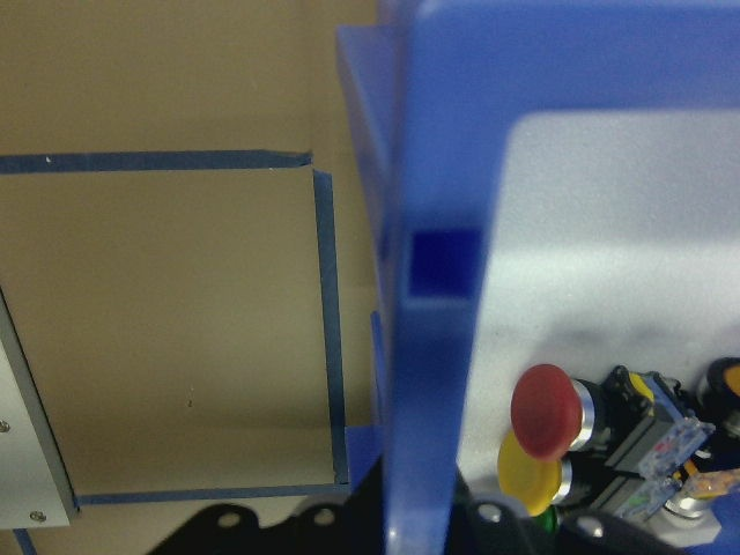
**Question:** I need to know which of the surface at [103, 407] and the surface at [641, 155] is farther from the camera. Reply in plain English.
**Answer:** I think the surface at [103, 407].

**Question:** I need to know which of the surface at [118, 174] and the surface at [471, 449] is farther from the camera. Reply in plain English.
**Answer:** I think the surface at [118, 174].

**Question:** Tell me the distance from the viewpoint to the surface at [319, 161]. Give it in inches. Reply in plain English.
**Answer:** About 11.2 inches from the camera.

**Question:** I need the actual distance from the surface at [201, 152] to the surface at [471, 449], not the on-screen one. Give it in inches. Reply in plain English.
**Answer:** My estimate is 7.9 inches.

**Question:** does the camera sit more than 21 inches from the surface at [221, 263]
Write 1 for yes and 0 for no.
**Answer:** 0

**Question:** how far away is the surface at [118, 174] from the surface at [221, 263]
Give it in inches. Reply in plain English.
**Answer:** 2.8 inches

